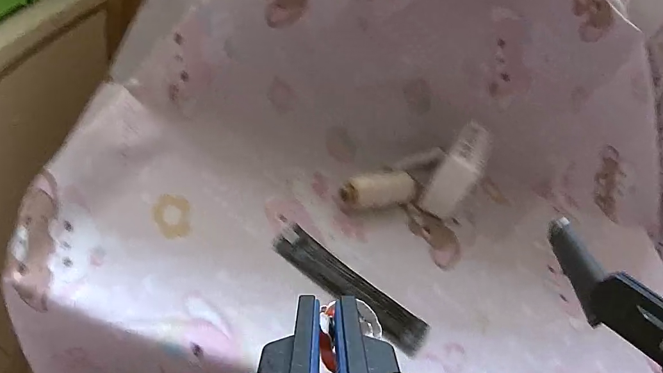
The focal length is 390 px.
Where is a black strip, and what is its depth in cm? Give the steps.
Location: (351, 284)
Endpoints: (279, 233), (423, 344)
Apparent size = √((423 − 279)² + (344 − 233)²) = 182 px
Physical size ≈ 10.8 cm
Distance from the camera = focal length × physical size / apparent size = 390 × 10.8 / 182 = 23.1 cm
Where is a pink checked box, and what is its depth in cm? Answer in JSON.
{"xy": [458, 175], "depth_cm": 25.7}
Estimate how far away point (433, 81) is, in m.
0.302
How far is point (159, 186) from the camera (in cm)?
24.2
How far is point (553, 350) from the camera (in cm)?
22.1
